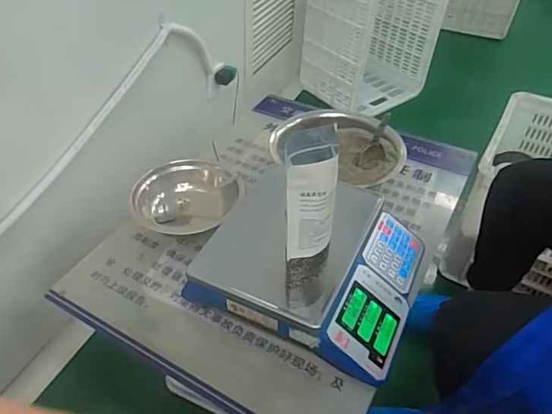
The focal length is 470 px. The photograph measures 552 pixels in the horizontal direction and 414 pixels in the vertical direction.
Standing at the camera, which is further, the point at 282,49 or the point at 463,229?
the point at 282,49

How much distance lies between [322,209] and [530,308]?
30.8cm

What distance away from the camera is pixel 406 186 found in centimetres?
102.7

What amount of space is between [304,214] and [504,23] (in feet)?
8.15

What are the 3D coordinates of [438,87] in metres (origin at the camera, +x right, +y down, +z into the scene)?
(0.688, -0.509, 2.063)

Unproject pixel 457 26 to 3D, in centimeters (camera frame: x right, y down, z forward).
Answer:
(98.0, -97.9, 262.5)

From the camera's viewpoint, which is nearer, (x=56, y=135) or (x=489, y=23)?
(x=56, y=135)

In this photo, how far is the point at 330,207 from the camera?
1.931ft

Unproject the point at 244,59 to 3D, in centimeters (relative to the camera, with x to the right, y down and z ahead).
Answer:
(-11.3, -51.3, 163.0)

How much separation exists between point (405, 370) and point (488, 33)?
7.116 feet

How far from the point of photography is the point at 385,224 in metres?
0.82

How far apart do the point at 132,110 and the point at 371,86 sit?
1221 millimetres

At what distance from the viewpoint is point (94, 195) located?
1.17 metres

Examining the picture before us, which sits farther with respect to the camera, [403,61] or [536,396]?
[403,61]

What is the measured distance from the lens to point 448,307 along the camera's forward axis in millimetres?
715

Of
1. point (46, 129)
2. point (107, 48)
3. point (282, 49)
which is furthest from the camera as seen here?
point (282, 49)

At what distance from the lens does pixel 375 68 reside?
6.958 feet

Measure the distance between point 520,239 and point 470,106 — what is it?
4.373ft

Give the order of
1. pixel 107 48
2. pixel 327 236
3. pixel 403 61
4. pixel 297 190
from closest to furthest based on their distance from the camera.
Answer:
pixel 297 190, pixel 327 236, pixel 107 48, pixel 403 61

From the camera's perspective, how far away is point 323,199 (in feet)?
1.89

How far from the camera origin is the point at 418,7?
6.206 ft

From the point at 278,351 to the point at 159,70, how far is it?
79.0 centimetres

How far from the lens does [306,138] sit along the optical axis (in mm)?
597
